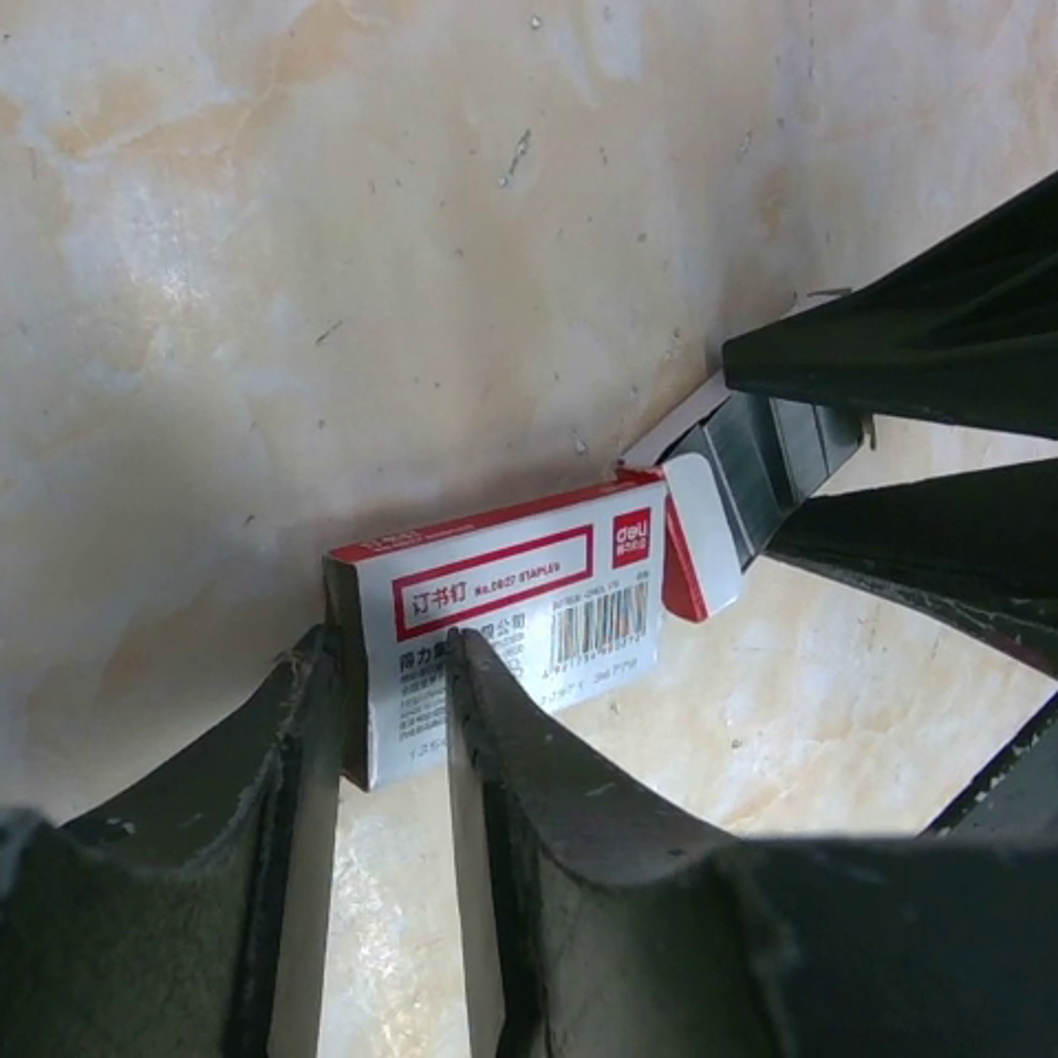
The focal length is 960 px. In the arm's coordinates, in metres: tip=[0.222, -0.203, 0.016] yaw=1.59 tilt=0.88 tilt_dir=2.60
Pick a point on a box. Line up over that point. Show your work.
Box: at (534, 571)
Spot straight below the gripper: (390, 652)
Offset right in the image ≈ 0.027 m
Offset up in the image ≈ 0.010 m
Image right, in the arm's axes = (cos(yaw), sin(yaw)) = (cos(1.59), sin(1.59)) = (-0.019, 1.000)
Image up, in the arm's axes = (-sin(yaw), cos(yaw)) = (-1.000, -0.019)
Move = offset right × image right + offset up × image up = 0.027 × (-0.019, 1.000) + 0.010 × (-1.000, -0.019) = (-0.011, 0.027) m
Target = tip + move = (0.222, -0.203) + (-0.011, 0.027) = (0.211, -0.176) m
Distance to move = √((-0.011)² + 0.027²) = 0.029 m
Lined up to begin with (within 0.02 m)? 0.029 ≥ 0.02, so no
